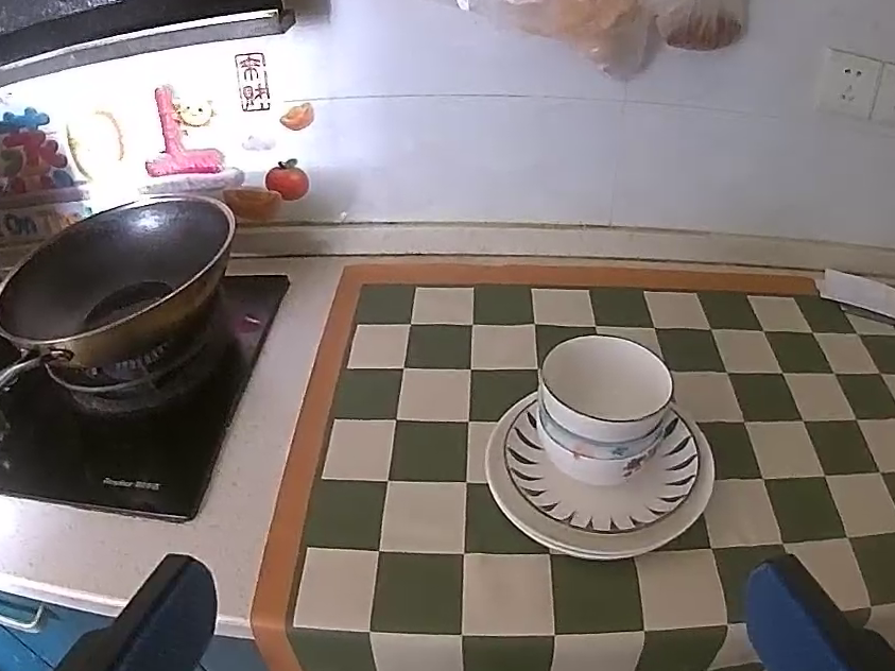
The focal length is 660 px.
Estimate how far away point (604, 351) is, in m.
0.564
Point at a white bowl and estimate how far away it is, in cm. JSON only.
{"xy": [605, 388], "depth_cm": 54.1}
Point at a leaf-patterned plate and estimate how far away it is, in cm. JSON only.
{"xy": [658, 502], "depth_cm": 54.7}
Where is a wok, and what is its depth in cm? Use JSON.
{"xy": [127, 277], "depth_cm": 73.2}
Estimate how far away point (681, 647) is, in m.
0.494
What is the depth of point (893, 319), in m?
0.788
